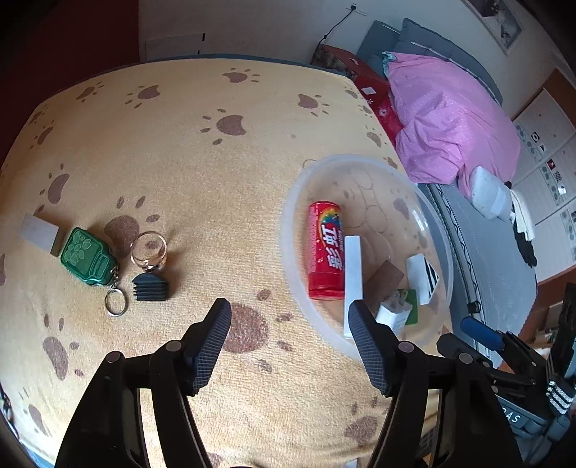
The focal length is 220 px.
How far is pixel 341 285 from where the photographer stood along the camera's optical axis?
18.2 cm

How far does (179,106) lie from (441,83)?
4.455ft

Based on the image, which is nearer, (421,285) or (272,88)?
(421,285)

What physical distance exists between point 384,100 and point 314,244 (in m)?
1.431

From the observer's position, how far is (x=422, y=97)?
2.805 feet

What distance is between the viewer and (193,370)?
0.067 meters

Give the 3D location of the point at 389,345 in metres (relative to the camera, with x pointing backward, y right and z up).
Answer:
(-0.077, 0.041, -0.041)

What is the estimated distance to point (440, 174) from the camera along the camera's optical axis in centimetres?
88.0

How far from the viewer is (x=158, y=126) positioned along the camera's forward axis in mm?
216

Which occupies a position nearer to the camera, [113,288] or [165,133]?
[113,288]

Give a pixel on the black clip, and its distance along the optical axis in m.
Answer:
(150, 287), 0.148 m

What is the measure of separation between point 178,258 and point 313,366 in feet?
0.505

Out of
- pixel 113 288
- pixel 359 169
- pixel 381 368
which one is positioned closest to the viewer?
pixel 381 368

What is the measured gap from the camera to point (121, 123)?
0.203 metres

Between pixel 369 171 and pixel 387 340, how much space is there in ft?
0.807

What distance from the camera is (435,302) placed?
0.791 ft

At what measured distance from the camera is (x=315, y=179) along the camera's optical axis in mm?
249

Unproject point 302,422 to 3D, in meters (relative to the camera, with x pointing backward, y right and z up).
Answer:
(-0.156, 0.013, -0.163)
